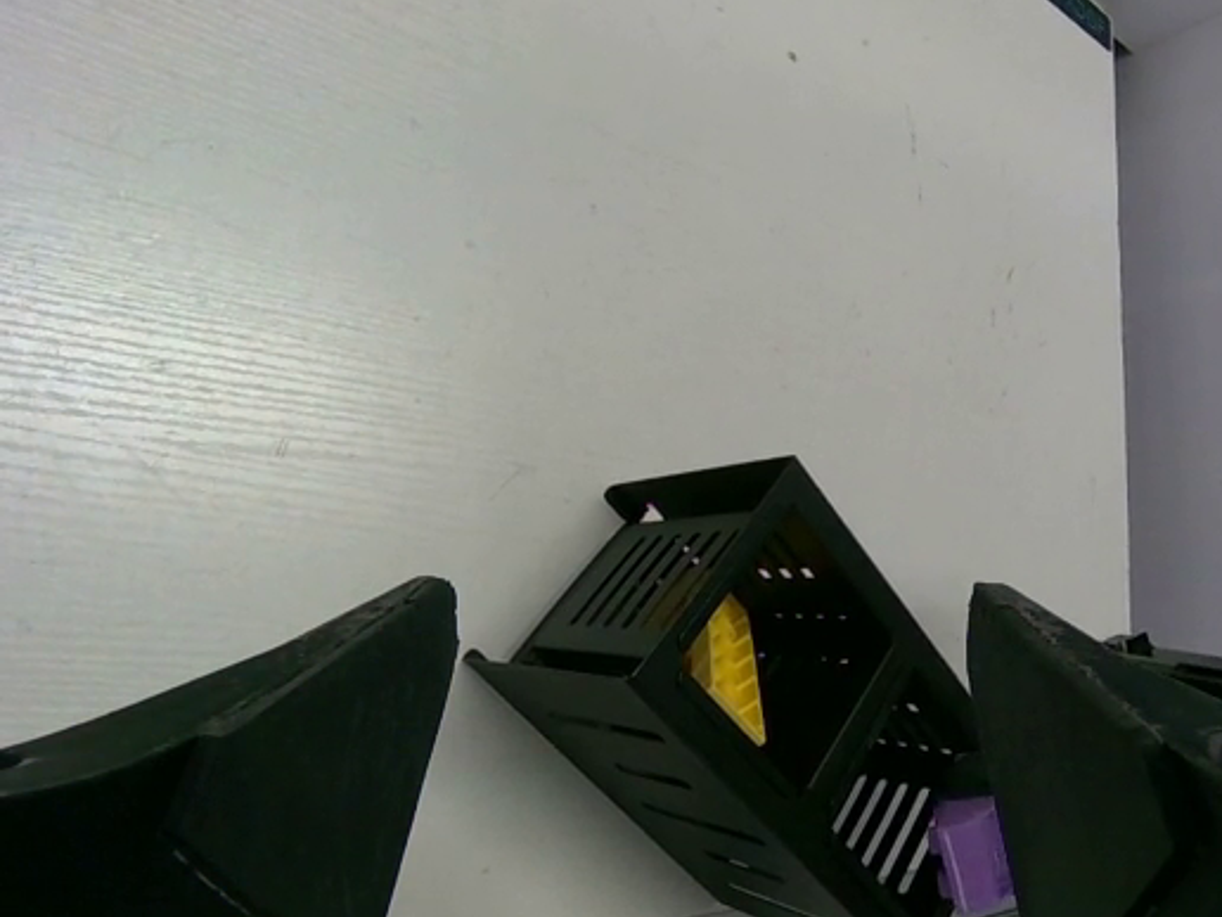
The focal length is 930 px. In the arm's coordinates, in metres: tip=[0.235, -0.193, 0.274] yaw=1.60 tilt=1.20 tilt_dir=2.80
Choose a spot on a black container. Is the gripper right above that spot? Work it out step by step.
Black container: at (801, 830)
Where the gripper would land: (245, 628)
Gap right in the image ~ 0.156 m
Gap up in the image ~ -0.070 m
Image right, in the arm's axes = (cos(yaw), sin(yaw)) = (cos(1.60), sin(1.60)) = (-0.029, 1.000)
Image up, in the arm's axes = (-sin(yaw), cos(yaw)) = (-1.000, -0.029)
Move = gap right * image right + gap up * image up = 0.156 * (-0.029, 1.000) + (-0.070) * (-1.000, -0.029) = (0.065, 0.158) m
Target = tip + move = (0.235, -0.193) + (0.065, 0.158) = (0.300, -0.035) m
Length of the move = sqrt(0.065**2 + 0.158**2) = 0.171 m
Lined up (within 0.02 m)? 0.171 >= 0.02, so no
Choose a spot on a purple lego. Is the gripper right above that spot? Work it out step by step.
Purple lego: at (965, 837)
Where the gripper would land: (245, 628)
Gap right in the image ~ 0.228 m
Gap up in the image ~ -0.079 m
Image right, in the arm's axes = (cos(yaw), sin(yaw)) = (cos(1.60), sin(1.60)) = (-0.029, 1.000)
Image up, in the arm's axes = (-sin(yaw), cos(yaw)) = (-1.000, -0.029)
Move = gap right * image right + gap up * image up = 0.228 * (-0.029, 1.000) + (-0.079) * (-1.000, -0.029) = (0.072, 0.230) m
Target = tip + move = (0.235, -0.193) + (0.072, 0.230) = (0.307, 0.037) m
Length of the move = sqrt(0.072**2 + 0.230**2) = 0.241 m
Lined up (within 0.02 m)? 0.241 >= 0.02, so no
